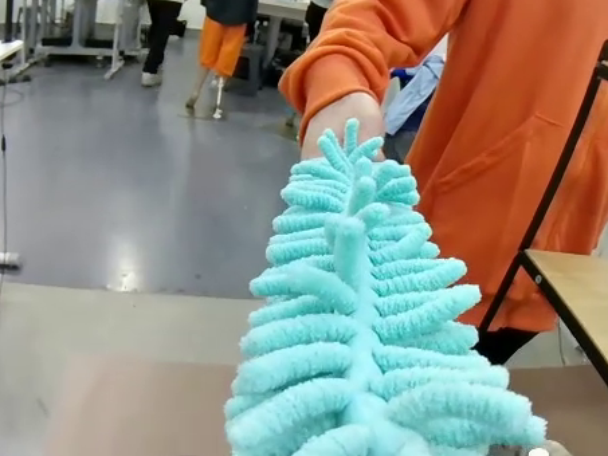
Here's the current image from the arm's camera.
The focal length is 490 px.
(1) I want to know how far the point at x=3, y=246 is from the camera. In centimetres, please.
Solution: approx. 180.2 centimetres
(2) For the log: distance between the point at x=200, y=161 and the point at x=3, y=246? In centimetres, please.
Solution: approx. 124.1 centimetres
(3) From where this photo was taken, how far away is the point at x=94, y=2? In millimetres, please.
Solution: approx. 3835 millimetres
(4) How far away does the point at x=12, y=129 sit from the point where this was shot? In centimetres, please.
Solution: approx. 271.1 centimetres
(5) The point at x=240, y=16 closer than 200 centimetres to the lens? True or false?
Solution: false
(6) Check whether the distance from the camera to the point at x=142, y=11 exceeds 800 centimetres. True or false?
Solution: false
